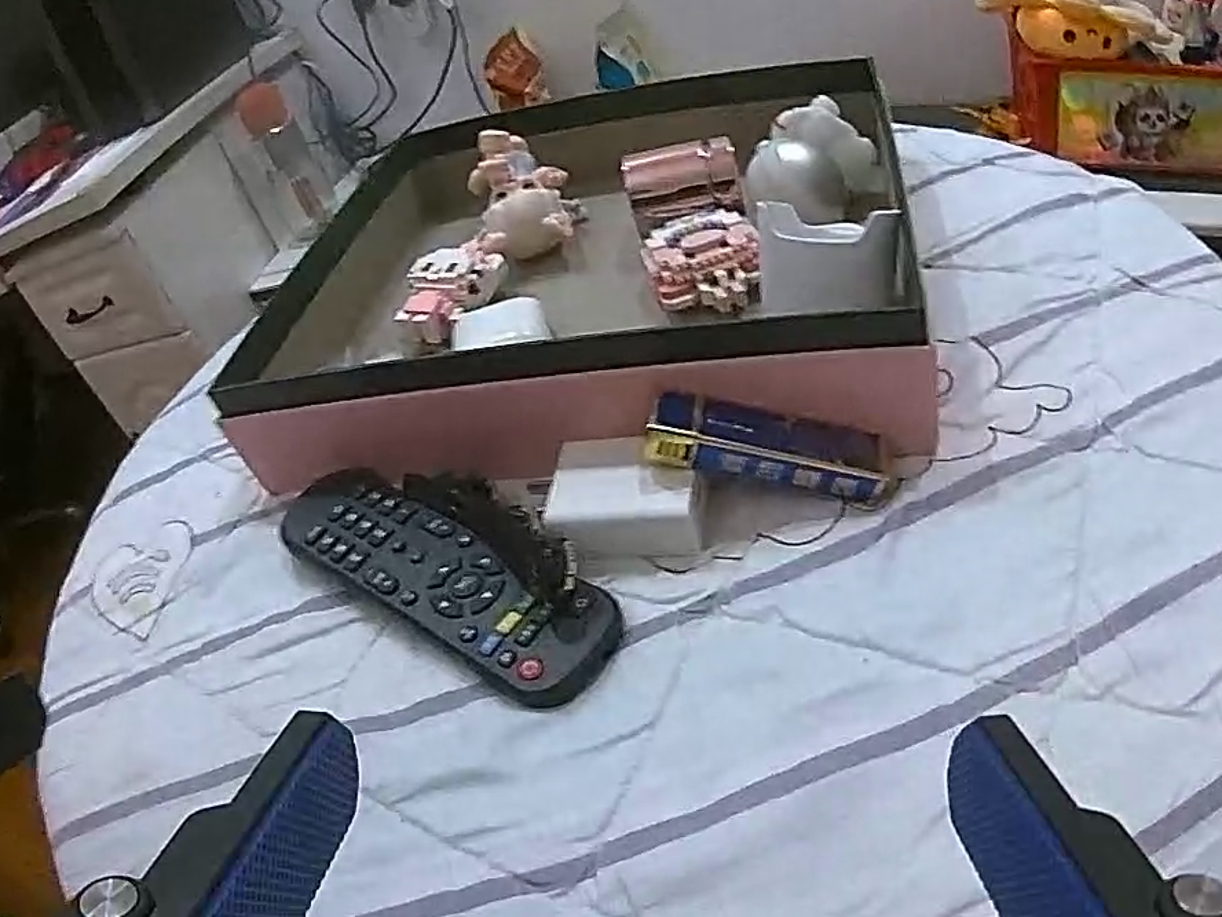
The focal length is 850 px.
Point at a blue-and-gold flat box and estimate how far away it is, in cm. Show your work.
Pixel: (768, 446)
Edge pixels: (647, 426), (886, 471)
Size in the image = √((886 - 647)² + (471 - 426)²) = 243 px
Actual size ≈ 7.9 cm
Distance from the camera = focal length × actual size / size in the image = 850 × 7.9 / 243 = 27.6 cm
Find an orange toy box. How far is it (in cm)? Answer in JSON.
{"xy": [1140, 102], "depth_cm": 85.1}
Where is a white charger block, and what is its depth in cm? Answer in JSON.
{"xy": [624, 501], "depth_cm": 27.6}
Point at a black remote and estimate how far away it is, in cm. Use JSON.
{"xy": [458, 584], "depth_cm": 27.6}
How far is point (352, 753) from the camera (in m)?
0.113
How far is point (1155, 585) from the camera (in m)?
0.222
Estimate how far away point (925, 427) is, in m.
0.273
